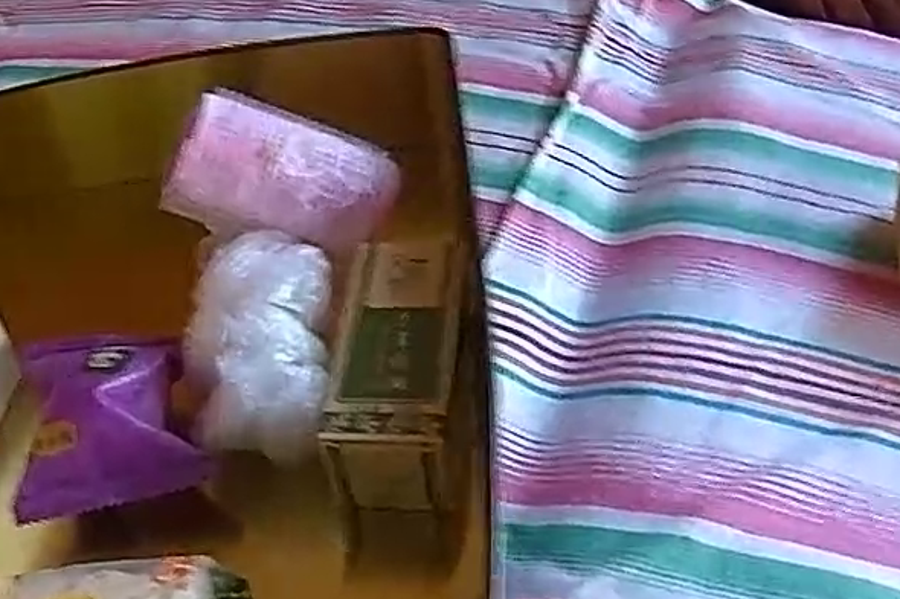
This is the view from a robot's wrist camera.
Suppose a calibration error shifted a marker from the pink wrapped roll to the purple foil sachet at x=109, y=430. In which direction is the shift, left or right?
Left
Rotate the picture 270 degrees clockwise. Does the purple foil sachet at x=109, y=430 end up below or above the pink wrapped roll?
Below
